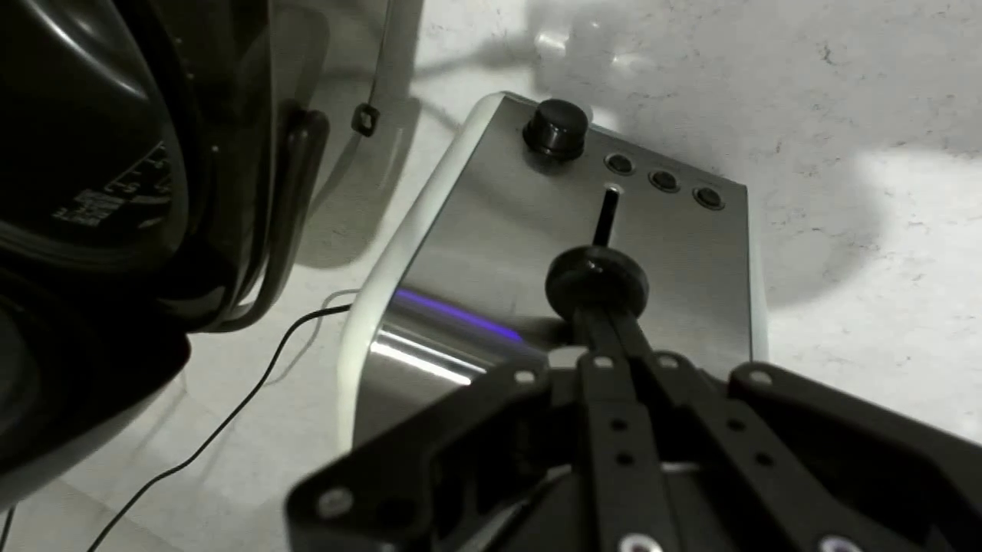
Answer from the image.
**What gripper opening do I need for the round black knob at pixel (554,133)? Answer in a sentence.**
That'd be about 25 mm.

